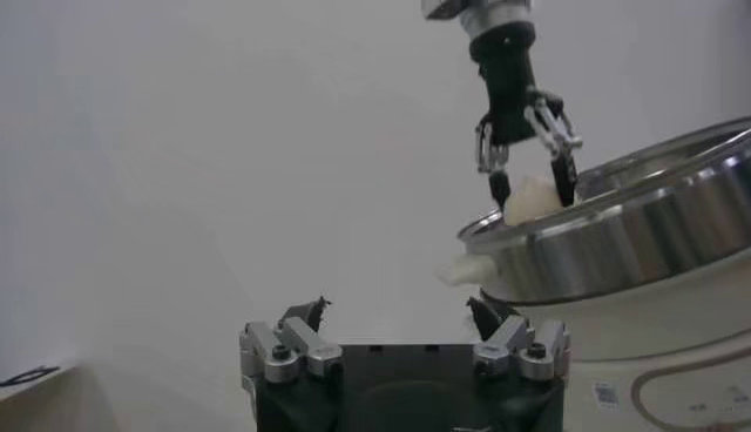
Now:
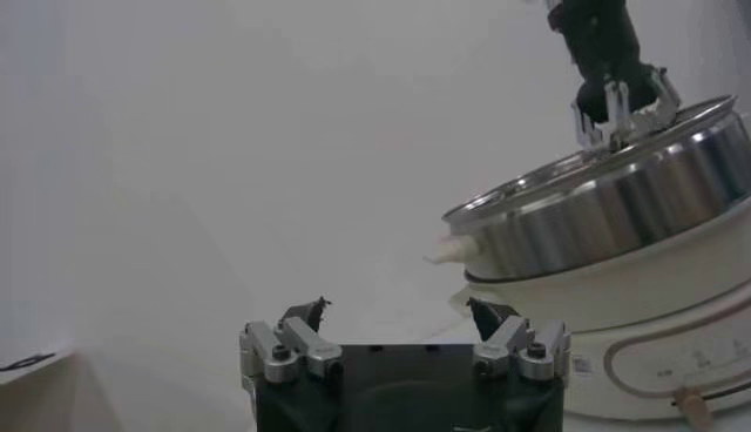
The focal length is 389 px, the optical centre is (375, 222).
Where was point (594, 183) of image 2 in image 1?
[620, 208]
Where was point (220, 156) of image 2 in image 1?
[228, 167]
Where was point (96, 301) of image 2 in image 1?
[101, 312]
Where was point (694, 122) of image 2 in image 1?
[726, 147]
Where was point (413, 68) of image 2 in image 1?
[424, 80]
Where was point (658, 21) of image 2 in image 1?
[671, 33]
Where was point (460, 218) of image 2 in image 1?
[477, 239]
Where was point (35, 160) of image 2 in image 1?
[43, 169]
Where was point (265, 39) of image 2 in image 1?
[276, 49]
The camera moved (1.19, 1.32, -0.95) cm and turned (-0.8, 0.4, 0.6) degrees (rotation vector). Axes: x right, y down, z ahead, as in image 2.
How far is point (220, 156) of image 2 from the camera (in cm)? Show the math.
In image 1: (228, 167)
Lens distortion: small
With the camera's turn undone = (228, 167) rotated by (0.8, -0.4, -0.6) degrees = (224, 163)
Shift in y = 163 - 156 = 7 px, too small to triangulate
Depth ≈ 65.9 cm
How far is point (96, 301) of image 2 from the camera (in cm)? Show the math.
In image 1: (101, 312)
Lens distortion: small
With the camera's turn undone = (101, 312) rotated by (0.8, -0.4, -0.6) degrees = (99, 310)
Shift in y = 310 - 301 = 9 px, too small to triangulate
Depth ≈ 62.8 cm
